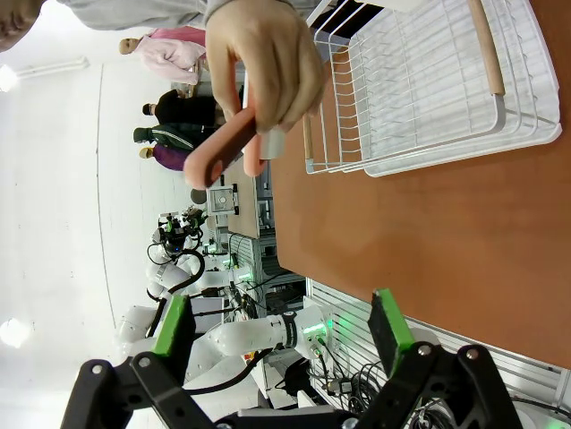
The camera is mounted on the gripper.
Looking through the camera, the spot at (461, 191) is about four hundred forty-two millimetres away.
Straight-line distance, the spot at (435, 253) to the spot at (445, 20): three hundred eighty-seven millimetres.
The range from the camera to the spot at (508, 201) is three hundred fifty-eight millimetres.
